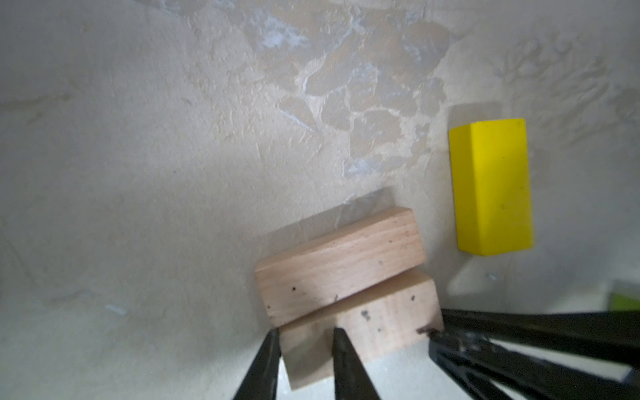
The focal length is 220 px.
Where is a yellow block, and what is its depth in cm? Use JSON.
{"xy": [490, 164], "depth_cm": 10.7}
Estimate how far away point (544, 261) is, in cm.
12.9
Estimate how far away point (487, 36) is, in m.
0.122
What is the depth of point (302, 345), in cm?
9.6
